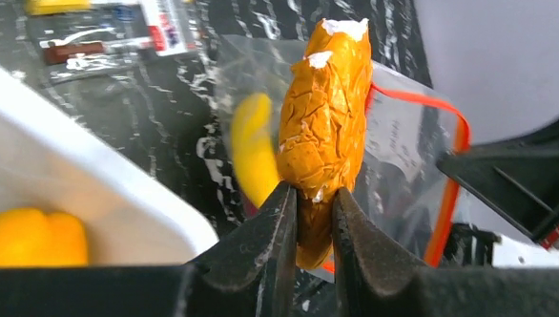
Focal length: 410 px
Ranking pixel column 314, row 71 and pixel column 161, row 255 by distance from the camera, which comes out farther?
Answer:
Pixel column 161, row 255
I want to know how far pixel column 42, row 44 is from the camera. A rough figure will do. Say it as you would aloud.
Answer:
Three hundred eighteen millimetres
Out of pixel column 556, row 45 and pixel column 171, row 52, which is closer in?
Answer:
Pixel column 171, row 52
depth from camera for pixel column 113, row 167
A rough figure will do. Say it as you would aloud.
Answer:
Two hundred nine millimetres
